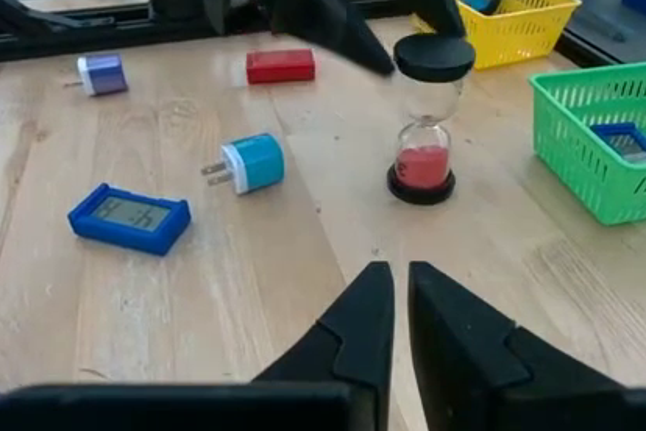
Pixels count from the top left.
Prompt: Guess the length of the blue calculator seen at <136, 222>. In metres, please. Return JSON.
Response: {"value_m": 0.065}

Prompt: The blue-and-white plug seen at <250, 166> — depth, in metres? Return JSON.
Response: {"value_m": 0.325}

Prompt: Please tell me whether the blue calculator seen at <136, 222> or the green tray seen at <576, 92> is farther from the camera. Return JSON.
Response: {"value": "green tray"}

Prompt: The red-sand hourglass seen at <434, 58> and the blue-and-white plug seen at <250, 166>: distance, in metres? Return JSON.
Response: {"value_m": 0.132}

